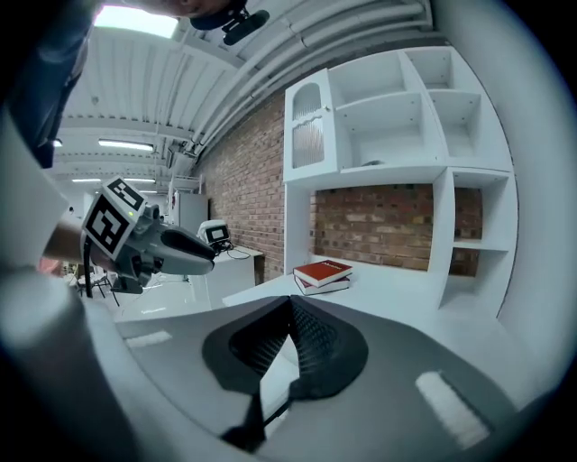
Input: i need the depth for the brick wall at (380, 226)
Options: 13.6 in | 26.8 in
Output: 26.8 in
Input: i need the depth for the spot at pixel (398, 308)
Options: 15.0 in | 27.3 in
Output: 15.0 in
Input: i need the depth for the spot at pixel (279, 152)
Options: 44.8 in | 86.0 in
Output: 44.8 in
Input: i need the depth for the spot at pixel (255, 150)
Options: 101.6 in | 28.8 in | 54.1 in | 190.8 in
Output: 54.1 in
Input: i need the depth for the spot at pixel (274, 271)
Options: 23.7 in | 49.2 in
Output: 49.2 in
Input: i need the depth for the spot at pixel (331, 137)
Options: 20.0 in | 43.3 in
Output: 20.0 in
